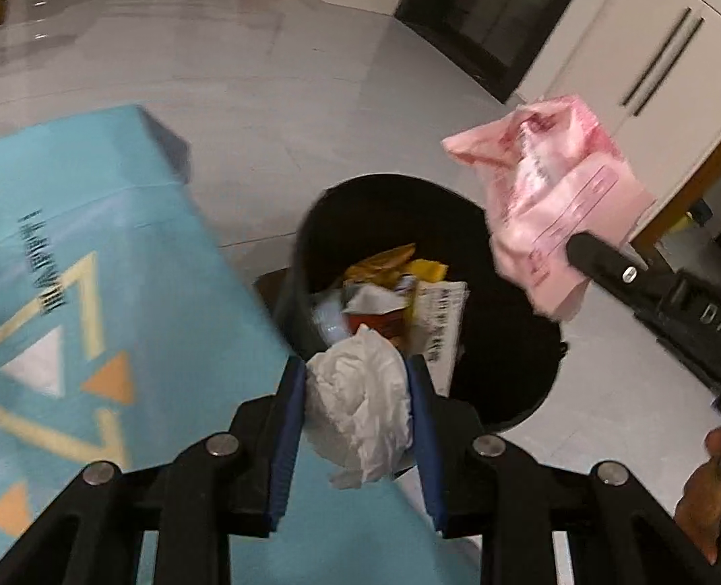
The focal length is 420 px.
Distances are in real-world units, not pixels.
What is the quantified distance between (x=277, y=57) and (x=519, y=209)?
4.261ft

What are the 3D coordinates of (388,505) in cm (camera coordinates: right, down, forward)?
(1.7, 13.0, 22.9)

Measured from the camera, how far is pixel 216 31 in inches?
47.02

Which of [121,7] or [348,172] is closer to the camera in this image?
[348,172]

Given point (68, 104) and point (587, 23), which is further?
point (587, 23)

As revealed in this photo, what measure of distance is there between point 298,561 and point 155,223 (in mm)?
244

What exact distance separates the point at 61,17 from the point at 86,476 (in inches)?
67.29

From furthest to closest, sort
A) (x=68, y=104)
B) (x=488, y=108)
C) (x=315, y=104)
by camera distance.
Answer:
(x=488, y=108) → (x=315, y=104) → (x=68, y=104)

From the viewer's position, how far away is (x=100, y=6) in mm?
1083

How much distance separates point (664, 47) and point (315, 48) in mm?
1326

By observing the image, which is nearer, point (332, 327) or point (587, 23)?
point (332, 327)

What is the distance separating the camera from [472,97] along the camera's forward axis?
1.600 meters

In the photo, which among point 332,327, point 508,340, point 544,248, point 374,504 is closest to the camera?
point 544,248

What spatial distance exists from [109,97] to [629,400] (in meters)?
1.509

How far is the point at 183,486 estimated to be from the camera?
2.54 inches

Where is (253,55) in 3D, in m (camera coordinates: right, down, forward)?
(-0.347, -0.765, 1.159)

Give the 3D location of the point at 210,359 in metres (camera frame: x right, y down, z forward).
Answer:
(-0.090, 0.041, 0.238)

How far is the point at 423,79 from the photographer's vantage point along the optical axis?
1.524 meters

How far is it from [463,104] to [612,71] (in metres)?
0.640

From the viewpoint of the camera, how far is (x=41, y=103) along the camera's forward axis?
0.709m

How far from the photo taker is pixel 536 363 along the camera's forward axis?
0.313 meters

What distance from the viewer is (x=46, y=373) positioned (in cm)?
18.7

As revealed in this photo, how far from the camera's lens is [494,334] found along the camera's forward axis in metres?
0.383
